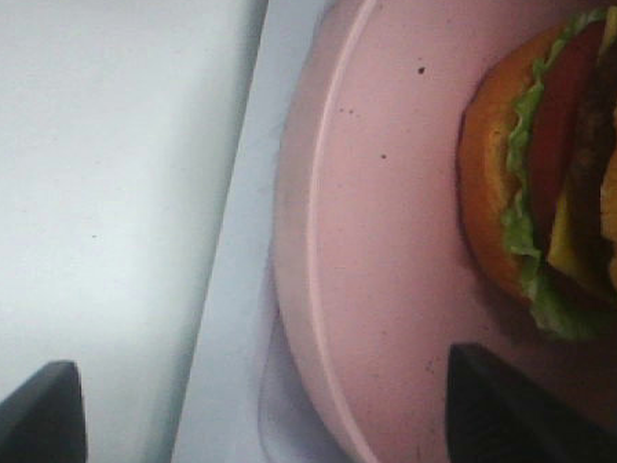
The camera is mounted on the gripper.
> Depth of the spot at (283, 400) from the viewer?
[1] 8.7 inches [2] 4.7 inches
[1]
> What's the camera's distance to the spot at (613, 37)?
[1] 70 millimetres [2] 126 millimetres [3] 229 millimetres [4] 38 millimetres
[3]
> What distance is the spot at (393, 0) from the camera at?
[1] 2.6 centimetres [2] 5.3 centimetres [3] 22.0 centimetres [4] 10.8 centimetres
[3]
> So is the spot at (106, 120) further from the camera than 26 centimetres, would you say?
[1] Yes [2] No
[2]
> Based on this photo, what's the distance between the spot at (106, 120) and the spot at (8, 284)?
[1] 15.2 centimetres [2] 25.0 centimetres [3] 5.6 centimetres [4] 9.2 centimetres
[3]
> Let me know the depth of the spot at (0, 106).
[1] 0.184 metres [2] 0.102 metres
[1]
